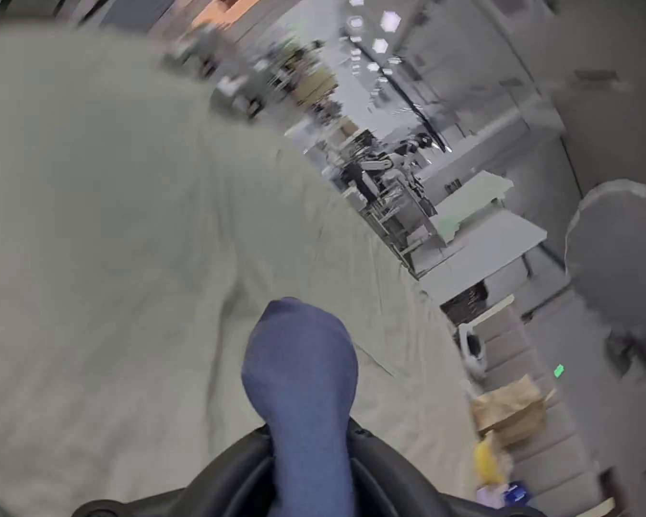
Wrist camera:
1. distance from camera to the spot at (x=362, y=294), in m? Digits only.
0.610
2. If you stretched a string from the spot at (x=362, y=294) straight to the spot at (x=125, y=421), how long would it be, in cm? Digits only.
53.1
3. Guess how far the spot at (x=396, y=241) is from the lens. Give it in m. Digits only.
4.719
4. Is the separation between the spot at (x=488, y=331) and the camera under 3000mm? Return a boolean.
True
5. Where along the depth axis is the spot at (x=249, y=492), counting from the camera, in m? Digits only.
0.053
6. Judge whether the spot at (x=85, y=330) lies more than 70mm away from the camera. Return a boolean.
True
